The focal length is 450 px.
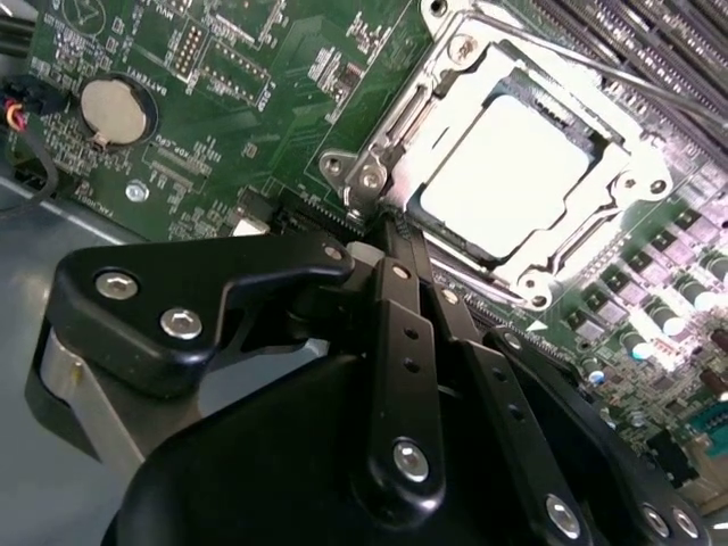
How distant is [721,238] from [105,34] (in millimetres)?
217

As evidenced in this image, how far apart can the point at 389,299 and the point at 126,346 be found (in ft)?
0.185

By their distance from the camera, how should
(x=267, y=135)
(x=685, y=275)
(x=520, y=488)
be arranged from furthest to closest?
(x=685, y=275) > (x=267, y=135) > (x=520, y=488)

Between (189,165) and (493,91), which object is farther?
(189,165)

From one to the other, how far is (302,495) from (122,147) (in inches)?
5.10

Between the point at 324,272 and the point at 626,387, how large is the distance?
0.532ft

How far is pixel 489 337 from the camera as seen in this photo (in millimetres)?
123

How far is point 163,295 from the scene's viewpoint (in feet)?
0.256

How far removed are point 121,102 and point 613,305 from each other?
18.3 centimetres

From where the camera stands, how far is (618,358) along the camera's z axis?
189 mm

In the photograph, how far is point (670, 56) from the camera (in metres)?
0.130

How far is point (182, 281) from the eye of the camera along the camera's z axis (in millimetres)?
83

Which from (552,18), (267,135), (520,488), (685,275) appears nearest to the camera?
(520,488)

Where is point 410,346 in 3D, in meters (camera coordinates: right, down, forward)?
(0.009, 0.015, 0.090)

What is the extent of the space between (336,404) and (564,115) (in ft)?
0.384

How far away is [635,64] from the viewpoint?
13.2cm

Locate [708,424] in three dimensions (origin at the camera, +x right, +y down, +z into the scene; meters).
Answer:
(0.155, 0.070, 0.200)

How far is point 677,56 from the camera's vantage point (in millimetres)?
130

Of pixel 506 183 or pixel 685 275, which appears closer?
pixel 506 183

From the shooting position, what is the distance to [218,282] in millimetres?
87

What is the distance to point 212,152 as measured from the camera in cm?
15.1

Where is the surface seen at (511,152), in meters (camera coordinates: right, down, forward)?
(0.046, -0.036, 0.139)

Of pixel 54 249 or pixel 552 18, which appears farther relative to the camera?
pixel 54 249
